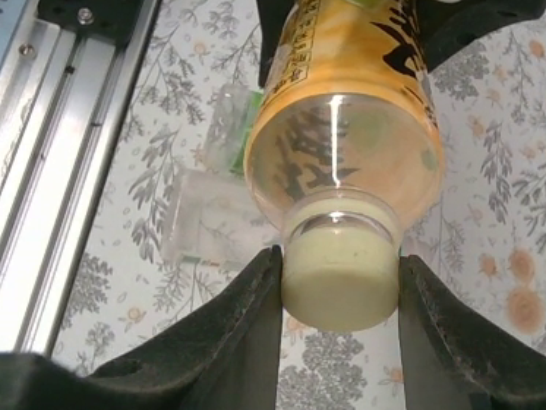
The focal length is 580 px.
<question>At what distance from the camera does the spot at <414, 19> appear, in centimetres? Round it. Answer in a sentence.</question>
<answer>The z-distance from the camera to the spot at <414, 19> is 20 cm.</answer>
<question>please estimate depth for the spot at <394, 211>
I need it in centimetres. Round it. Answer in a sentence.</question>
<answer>The depth of the spot at <394, 211> is 17 cm.</answer>
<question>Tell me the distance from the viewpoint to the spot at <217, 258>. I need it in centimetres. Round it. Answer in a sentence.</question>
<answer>The spot at <217, 258> has a depth from the camera of 45 cm.</answer>
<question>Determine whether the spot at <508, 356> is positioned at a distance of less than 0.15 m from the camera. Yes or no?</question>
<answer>yes</answer>
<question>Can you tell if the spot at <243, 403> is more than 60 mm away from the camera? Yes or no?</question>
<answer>yes</answer>
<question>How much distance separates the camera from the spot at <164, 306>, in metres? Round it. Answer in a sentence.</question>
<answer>The camera sees the spot at <164, 306> at a depth of 0.44 m.</answer>
